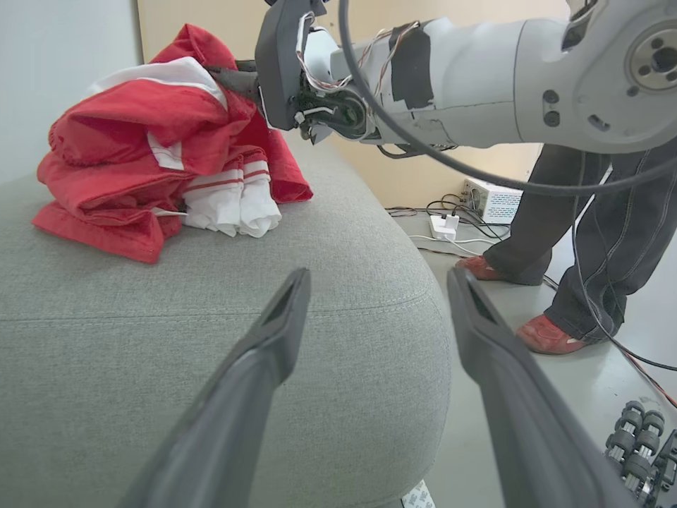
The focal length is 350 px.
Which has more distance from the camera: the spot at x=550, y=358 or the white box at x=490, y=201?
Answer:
white box at x=490, y=201
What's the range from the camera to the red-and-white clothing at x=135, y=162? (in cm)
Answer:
26.7
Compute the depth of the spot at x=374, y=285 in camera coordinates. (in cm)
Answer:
25.2
